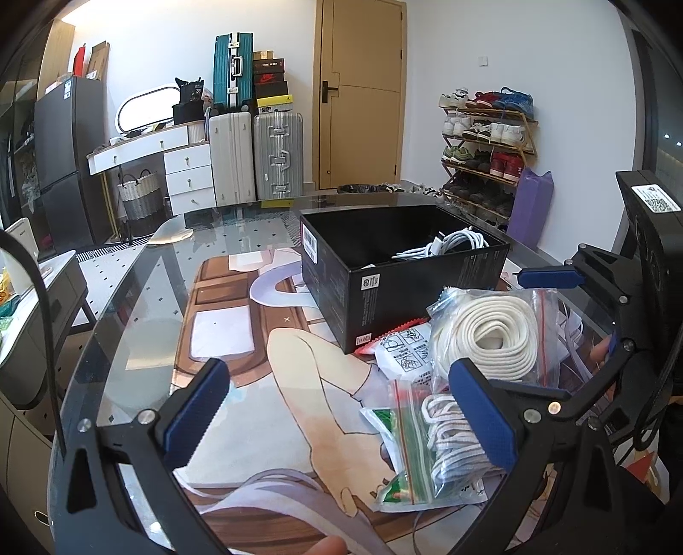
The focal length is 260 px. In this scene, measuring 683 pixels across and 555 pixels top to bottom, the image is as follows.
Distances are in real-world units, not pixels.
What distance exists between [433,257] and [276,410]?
0.503 feet

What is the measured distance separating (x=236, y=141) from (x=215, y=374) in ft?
5.986

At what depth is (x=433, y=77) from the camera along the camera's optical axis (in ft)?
5.538

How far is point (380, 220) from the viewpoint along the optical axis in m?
0.286

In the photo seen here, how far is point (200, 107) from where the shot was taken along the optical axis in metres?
1.324

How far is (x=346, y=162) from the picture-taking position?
2.339 metres

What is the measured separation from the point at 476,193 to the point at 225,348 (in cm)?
178.5

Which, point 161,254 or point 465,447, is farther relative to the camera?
point 161,254

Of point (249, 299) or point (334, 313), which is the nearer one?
point (334, 313)

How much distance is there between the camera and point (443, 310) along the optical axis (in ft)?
0.542

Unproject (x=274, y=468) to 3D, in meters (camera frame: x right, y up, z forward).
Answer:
(-0.038, -0.106, 0.119)

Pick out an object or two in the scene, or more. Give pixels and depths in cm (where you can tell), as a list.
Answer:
- shoe rack (487,150): 139.8 cm
- black box (393,265): 16.9 cm
- glass table (141,299)
- purple bag (532,209): 111.0 cm

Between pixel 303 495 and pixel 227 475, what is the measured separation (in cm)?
4.6

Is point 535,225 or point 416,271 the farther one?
point 535,225

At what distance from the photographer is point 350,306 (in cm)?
17.2

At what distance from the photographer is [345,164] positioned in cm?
234.6

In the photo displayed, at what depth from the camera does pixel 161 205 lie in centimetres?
160.7

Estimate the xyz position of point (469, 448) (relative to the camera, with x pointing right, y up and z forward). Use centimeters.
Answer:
(6.5, -8.2, 10.0)
